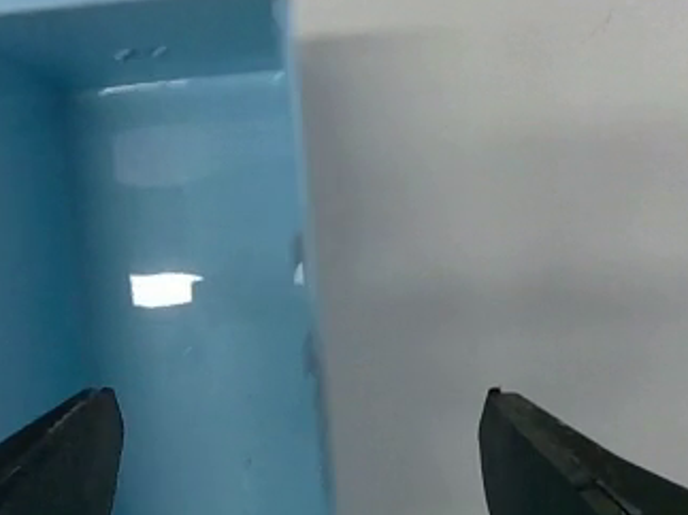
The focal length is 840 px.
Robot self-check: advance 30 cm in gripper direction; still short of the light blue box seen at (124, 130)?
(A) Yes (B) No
B
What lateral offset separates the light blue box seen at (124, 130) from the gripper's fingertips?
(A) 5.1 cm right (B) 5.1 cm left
B
